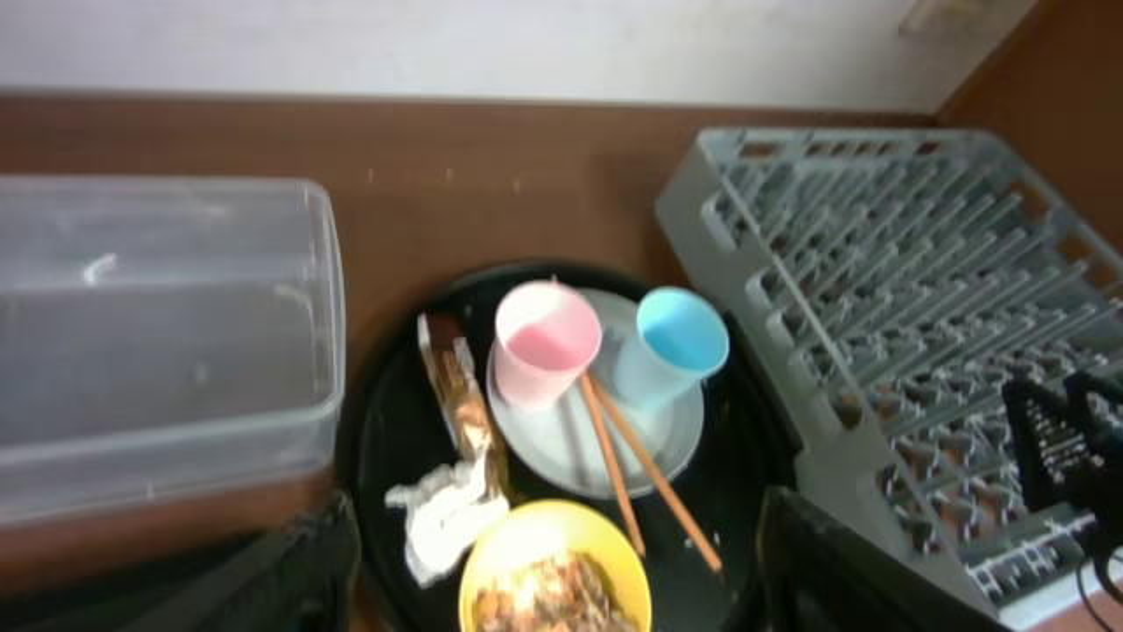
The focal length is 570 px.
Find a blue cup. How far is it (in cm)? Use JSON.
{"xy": [676, 343], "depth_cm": 47.5}
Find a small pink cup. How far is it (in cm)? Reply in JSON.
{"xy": [548, 323], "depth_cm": 44.2}
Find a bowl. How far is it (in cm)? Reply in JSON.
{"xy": [551, 527], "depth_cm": 39.4}
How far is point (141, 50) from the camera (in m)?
0.522
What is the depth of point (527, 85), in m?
0.685
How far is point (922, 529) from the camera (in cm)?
40.3
